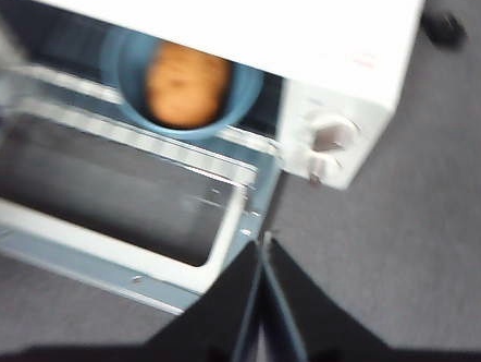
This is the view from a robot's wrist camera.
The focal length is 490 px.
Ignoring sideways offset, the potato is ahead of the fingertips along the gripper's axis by 27 cm.
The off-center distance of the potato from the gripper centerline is 6 cm to the left.
